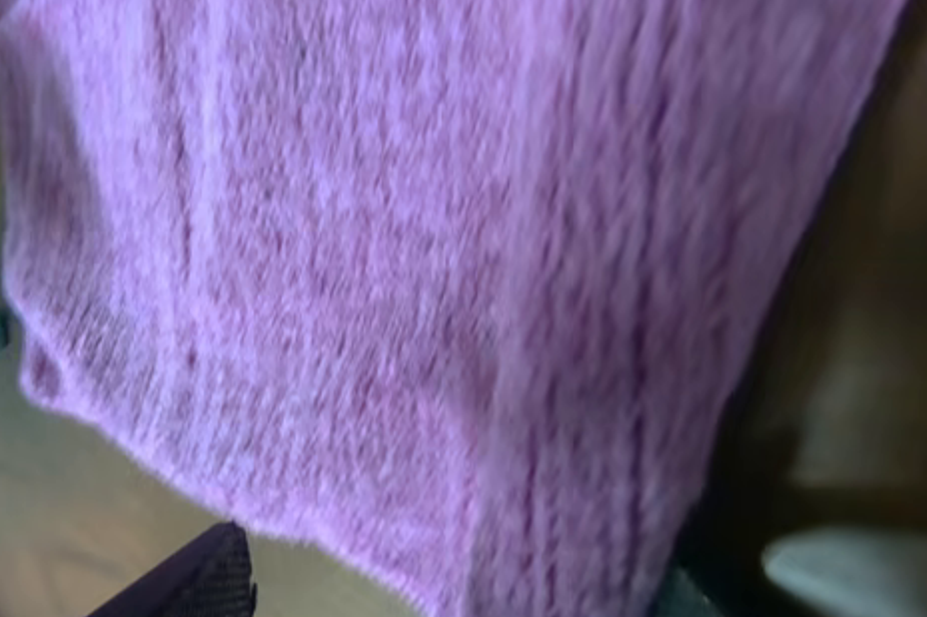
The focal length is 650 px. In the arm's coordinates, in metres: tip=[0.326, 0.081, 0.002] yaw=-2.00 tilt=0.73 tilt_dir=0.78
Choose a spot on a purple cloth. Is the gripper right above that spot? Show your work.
Purple cloth: at (412, 202)
Where the gripper would land: (492, 536)
Gap right in the image: about -0.025 m
Gap up in the image: about 0.054 m
Image right, in the arm's axes = (cos(yaw), sin(yaw)) = (cos(-2.00), sin(-2.00)) = (-0.416, -0.909)
Image up, in the arm's axes = (-sin(yaw), cos(yaw)) = (0.909, -0.416)
Move = gap right * image right + gap up * image up = -0.025 * (-0.416, -0.909) + 0.054 * (0.909, -0.416) = (0.059, 0.000) m
New position = tip + move = (0.326, 0.081) + (0.059, 0.000) = (0.385, 0.081) m
Length of the move = sqrt(0.059^2 + 0.000^2) = 0.059 m
Lined up (within 0.02 m)? 0.059 >= 0.02, so no
